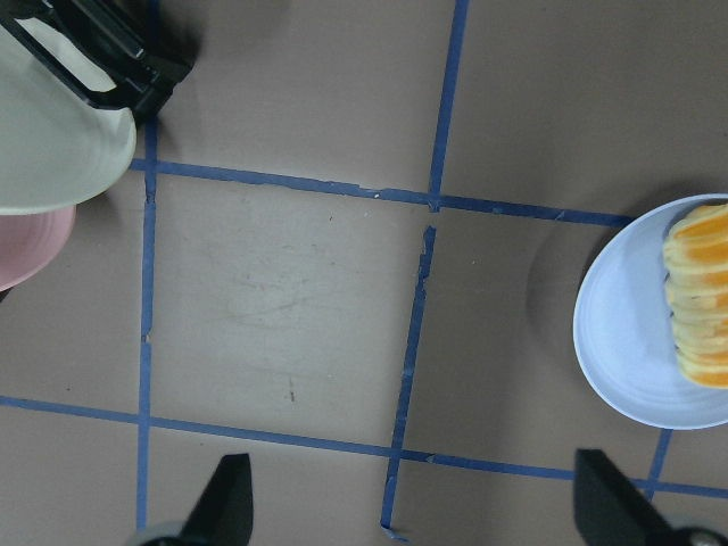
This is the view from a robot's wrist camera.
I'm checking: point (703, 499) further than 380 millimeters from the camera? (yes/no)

yes

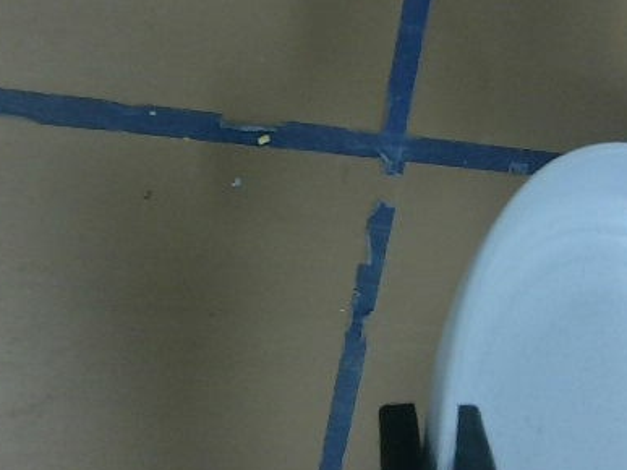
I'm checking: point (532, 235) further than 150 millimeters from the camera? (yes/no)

yes

